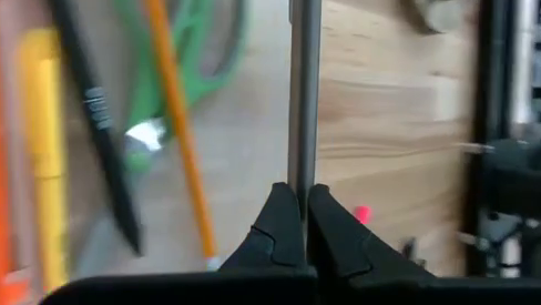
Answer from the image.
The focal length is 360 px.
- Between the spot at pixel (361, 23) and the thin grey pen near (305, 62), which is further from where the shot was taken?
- The spot at pixel (361, 23), it's more distant.
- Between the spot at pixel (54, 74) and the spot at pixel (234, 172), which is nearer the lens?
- The nearer one is the spot at pixel (54, 74).
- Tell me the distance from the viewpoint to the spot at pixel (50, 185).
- Maybe 15.2 centimetres.
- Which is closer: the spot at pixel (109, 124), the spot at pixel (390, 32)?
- The spot at pixel (109, 124) is closer to the camera.
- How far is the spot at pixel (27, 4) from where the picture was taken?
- 14.5 centimetres from the camera.
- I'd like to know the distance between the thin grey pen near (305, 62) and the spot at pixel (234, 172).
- ~13.2 centimetres
